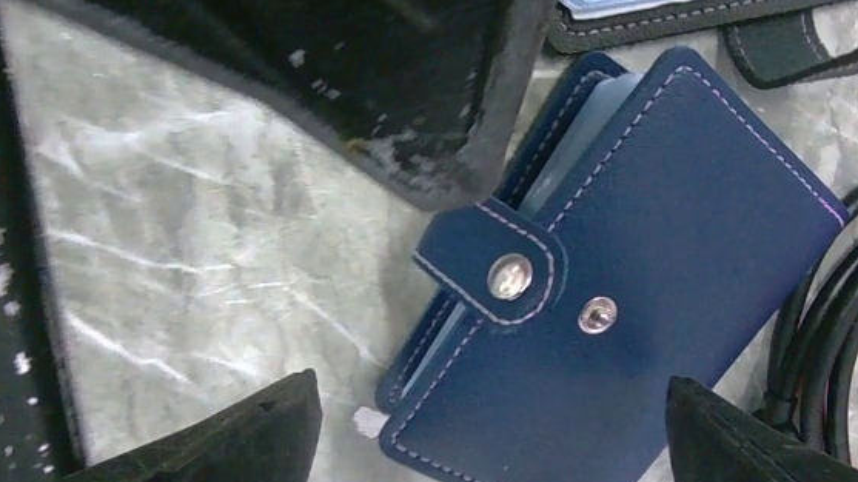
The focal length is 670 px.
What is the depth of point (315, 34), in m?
0.063
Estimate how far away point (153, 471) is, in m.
0.087
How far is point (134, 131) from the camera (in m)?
0.146
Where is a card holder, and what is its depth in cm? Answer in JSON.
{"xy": [686, 222], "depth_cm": 14.2}
